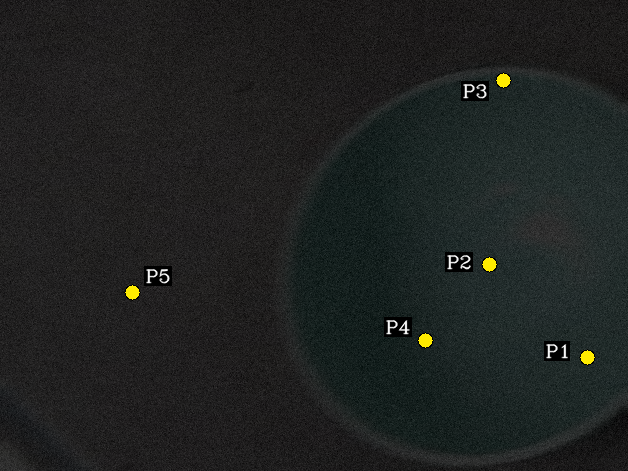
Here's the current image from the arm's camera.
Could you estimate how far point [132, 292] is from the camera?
About 0.388 metres.
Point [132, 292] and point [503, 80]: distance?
About 0.173 metres.
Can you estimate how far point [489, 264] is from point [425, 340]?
About 0.034 metres.
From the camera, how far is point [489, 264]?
About 0.330 metres.
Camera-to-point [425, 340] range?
About 0.325 metres.
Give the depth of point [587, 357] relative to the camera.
About 0.299 metres.
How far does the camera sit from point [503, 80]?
About 0.295 metres.
